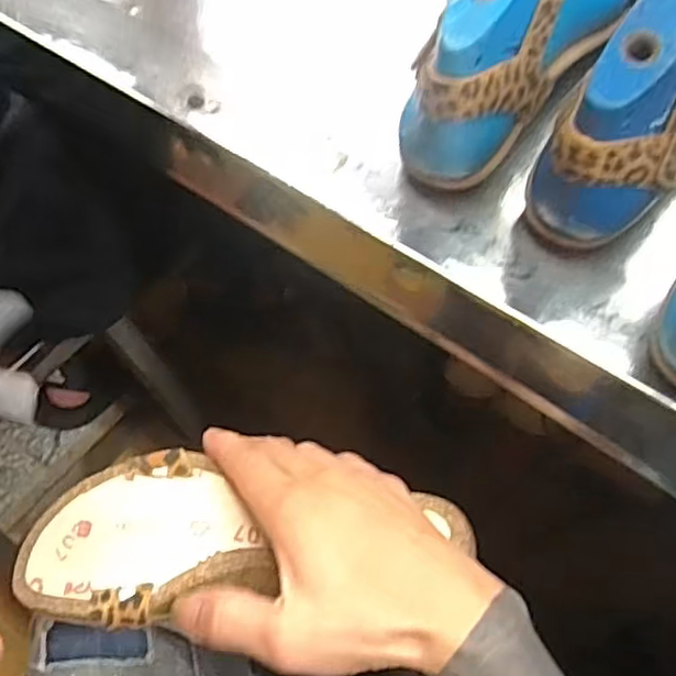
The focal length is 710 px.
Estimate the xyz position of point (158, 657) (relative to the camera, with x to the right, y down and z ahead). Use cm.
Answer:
(-9.4, 16.9, 35.3)

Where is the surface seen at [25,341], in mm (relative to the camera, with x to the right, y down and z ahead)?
(-282, 8, 646)

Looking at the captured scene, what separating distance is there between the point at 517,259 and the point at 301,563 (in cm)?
19.2

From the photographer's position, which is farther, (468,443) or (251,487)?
(468,443)

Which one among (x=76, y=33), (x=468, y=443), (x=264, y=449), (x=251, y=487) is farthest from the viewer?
(x=468, y=443)

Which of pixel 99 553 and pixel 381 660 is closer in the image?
pixel 381 660

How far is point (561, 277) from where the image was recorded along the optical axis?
37.7cm

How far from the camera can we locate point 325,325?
1220 millimetres

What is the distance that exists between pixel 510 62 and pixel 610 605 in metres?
0.891

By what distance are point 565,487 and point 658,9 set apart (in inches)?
33.84

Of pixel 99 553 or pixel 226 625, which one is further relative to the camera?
pixel 99 553

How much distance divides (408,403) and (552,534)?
314 millimetres

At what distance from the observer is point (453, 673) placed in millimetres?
278

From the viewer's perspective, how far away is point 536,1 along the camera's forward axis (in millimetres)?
364

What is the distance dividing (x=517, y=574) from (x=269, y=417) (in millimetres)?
503

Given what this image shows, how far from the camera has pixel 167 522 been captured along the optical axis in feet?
1.146

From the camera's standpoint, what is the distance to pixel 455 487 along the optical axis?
46.49 inches

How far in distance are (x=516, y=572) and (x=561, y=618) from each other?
100 mm

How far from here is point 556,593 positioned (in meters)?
1.083

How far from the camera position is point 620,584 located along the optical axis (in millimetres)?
1004

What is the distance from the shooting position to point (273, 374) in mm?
1260

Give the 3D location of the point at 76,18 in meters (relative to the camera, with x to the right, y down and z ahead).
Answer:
(-0.174, -0.206, 0.507)

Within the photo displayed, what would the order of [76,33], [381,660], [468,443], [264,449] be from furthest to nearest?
[468,443], [76,33], [264,449], [381,660]
